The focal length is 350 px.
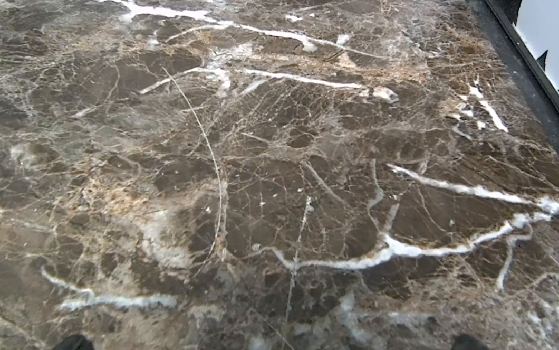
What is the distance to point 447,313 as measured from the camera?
17.1 centimetres

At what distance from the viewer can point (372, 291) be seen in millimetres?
172

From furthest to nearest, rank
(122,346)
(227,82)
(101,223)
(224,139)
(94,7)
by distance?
(94,7) → (227,82) → (224,139) → (101,223) → (122,346)

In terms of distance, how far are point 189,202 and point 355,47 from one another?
0.167 m

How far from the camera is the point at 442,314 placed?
171 mm

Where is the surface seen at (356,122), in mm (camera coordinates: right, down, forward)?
(48, -31, 225)

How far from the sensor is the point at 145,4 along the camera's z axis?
0.258 meters

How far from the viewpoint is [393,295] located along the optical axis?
172mm

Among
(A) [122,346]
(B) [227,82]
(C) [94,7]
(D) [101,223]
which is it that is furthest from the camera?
(C) [94,7]

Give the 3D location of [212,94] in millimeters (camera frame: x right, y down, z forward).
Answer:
(-43, -48, 221)

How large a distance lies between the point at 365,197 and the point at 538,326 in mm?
93

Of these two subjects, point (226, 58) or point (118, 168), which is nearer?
point (118, 168)

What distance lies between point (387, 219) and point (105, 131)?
0.162 m

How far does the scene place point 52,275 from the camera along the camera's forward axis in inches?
6.10

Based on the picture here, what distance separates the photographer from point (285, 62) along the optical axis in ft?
0.802

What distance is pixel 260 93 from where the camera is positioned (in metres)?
0.227

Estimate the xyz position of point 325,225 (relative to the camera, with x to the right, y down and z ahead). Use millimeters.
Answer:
(23, 23, 186)

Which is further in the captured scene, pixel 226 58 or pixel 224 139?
pixel 226 58

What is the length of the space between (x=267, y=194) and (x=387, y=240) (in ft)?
0.213

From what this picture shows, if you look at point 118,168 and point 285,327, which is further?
point 118,168

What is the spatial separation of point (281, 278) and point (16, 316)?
0.111m

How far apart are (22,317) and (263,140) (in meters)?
0.136

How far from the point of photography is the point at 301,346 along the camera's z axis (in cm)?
15.6
